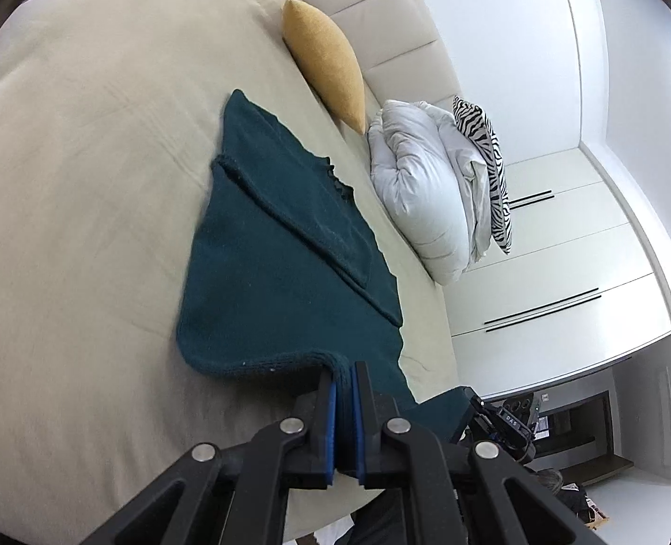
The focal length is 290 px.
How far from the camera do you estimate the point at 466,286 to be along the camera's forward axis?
2.037 meters

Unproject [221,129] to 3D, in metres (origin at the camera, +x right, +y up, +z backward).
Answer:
(-0.122, 0.155, -0.265)

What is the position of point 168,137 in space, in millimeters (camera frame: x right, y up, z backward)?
(-142, 118, -198)

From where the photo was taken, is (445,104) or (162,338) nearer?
(162,338)

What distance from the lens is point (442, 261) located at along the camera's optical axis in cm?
99.8

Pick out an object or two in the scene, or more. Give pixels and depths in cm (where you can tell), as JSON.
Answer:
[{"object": "dark teal knit sweater", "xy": [276, 270], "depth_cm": 28.7}, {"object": "beige bed", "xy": [73, 213]}, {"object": "zebra-print pillow", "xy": [492, 166], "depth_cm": 77.5}, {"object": "folded white duvet", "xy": [422, 185], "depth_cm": 75.8}, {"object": "yellow cushion", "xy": [327, 63], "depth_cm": 54.7}]

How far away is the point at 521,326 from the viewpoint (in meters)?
1.686

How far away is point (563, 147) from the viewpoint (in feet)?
6.392

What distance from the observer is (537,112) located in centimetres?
172.3

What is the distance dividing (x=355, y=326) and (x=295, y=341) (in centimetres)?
15.4

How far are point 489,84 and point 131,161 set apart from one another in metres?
2.372

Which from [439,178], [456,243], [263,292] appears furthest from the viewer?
[456,243]

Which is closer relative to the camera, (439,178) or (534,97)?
(439,178)

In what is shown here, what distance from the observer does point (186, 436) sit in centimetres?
14.3

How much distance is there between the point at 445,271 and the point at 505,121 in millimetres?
1811

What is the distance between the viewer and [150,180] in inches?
6.94

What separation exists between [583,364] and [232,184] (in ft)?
7.083

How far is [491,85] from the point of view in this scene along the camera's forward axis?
1.611 m
